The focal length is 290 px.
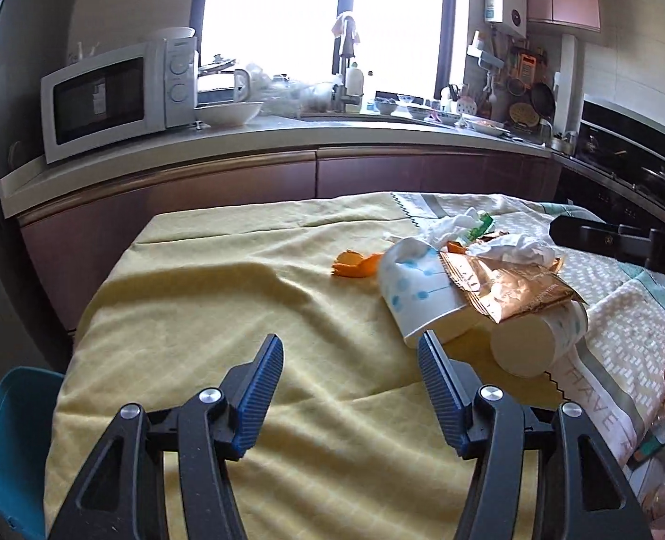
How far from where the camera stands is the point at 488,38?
1.136m

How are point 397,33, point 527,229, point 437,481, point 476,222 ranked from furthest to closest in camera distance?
point 397,33, point 527,229, point 476,222, point 437,481

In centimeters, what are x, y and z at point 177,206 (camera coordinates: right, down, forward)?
(-31.5, -12.5, 51.9)

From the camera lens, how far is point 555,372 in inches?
6.56

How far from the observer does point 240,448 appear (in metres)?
0.065

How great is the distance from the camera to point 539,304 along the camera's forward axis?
150 mm

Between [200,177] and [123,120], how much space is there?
12.25 inches

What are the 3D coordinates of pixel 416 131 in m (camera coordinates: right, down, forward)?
(0.223, -0.374, 0.697)

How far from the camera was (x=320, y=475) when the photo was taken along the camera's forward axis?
119mm

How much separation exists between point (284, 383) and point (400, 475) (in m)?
0.085

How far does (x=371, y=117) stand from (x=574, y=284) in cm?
106.0

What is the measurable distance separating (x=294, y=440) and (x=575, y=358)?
0.753 ft

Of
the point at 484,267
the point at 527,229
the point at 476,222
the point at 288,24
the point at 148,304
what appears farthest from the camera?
the point at 288,24

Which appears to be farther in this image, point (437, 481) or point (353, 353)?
point (353, 353)

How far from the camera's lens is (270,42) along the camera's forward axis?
925 millimetres

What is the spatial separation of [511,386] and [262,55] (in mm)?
1317

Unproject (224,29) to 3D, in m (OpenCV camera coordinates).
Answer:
(-0.457, -0.959, 0.808)

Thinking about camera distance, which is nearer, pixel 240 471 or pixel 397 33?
pixel 240 471

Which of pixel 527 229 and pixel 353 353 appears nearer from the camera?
pixel 353 353

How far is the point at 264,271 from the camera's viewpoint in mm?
244

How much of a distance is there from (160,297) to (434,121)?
1.285 m

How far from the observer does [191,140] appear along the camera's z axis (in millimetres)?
468

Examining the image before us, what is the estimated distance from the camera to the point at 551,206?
48.3 cm
